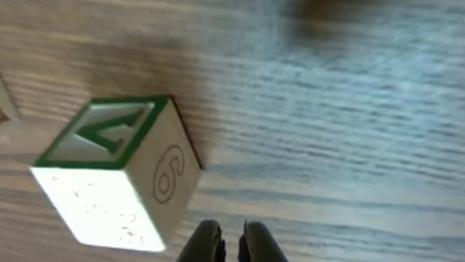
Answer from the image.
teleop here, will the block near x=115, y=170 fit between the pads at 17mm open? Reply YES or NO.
NO.
